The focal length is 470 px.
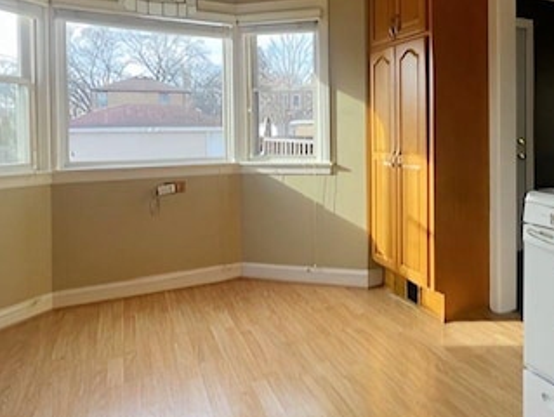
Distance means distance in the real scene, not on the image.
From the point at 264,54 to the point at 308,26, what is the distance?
1.46 ft

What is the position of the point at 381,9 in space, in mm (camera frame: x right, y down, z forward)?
(742, -1424, 3111)

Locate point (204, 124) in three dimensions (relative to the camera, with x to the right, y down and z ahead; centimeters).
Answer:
(-54, -69, 391)

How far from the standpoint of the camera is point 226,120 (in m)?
3.94

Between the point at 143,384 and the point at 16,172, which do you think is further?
the point at 16,172

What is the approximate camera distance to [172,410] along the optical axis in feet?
7.61

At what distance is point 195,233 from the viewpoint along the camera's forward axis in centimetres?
395

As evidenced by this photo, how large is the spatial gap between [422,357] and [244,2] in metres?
2.94

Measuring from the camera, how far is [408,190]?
9.84 feet

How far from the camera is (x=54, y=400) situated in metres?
2.53

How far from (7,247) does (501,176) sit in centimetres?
313

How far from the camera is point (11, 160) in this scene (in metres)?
3.47

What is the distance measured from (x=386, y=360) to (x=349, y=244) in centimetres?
126

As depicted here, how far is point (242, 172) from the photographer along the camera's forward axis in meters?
3.99

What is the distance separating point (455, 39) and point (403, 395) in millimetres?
1999

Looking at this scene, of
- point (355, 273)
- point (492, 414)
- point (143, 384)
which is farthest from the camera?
point (355, 273)

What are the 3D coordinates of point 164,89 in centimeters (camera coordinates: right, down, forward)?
(-82, -93, 378)

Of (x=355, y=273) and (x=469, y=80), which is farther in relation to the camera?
(x=355, y=273)

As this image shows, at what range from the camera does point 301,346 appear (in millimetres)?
2770

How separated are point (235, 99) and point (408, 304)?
6.91 ft

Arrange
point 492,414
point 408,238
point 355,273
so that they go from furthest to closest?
point 355,273 → point 408,238 → point 492,414

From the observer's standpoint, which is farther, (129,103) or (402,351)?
(129,103)

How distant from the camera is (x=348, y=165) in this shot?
11.8 feet
